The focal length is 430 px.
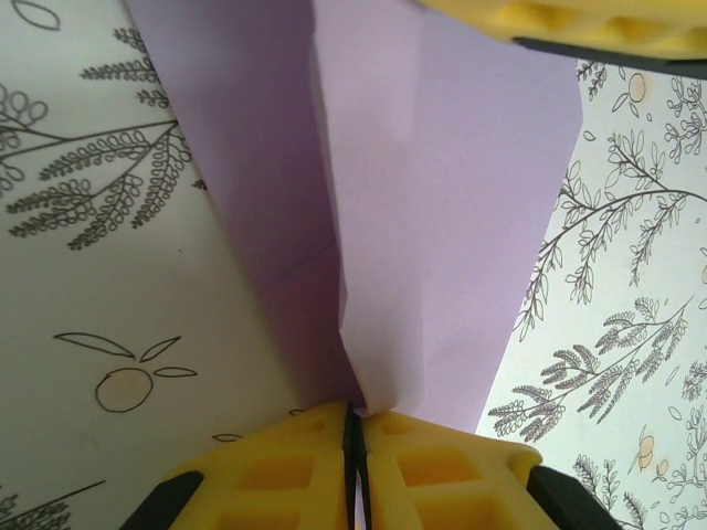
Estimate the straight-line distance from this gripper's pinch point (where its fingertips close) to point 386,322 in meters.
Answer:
0.022

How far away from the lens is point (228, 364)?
3.19 inches

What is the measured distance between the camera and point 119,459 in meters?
0.074

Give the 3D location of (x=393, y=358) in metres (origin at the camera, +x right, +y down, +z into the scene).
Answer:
(0.009, 0.022, 0.101)

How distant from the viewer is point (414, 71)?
95 millimetres

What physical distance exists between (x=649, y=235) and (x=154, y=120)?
156 mm

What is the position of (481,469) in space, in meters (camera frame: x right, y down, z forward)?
(0.019, 0.032, 0.067)

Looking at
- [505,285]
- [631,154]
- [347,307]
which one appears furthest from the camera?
[631,154]

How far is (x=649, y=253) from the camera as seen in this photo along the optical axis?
14.9cm

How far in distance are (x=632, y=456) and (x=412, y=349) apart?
120 millimetres

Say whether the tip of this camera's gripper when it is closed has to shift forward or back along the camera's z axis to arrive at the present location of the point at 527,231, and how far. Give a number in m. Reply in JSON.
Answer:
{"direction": "forward", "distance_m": 0.024}

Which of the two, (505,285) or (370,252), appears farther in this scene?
(505,285)

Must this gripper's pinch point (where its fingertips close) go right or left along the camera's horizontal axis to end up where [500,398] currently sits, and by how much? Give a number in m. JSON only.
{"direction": "right", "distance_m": 0.039}

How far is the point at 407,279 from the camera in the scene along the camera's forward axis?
0.331 ft

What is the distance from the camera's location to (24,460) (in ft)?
0.219

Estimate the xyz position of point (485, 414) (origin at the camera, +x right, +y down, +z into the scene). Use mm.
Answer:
(35, 41, 118)

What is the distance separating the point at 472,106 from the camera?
0.336 feet

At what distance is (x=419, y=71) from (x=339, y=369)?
2.68 inches

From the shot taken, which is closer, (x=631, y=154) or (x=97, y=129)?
(x=97, y=129)

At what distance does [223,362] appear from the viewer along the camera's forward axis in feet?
0.264

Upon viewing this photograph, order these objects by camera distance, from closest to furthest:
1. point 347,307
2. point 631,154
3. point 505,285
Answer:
point 347,307 → point 505,285 → point 631,154

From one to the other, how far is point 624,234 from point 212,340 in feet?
0.434

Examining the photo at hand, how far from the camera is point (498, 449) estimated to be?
0.068 m

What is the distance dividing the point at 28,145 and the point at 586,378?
0.509ft

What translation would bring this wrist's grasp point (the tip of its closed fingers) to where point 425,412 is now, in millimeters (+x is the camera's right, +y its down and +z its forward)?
(16, 3, 16)

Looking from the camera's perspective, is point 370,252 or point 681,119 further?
point 681,119
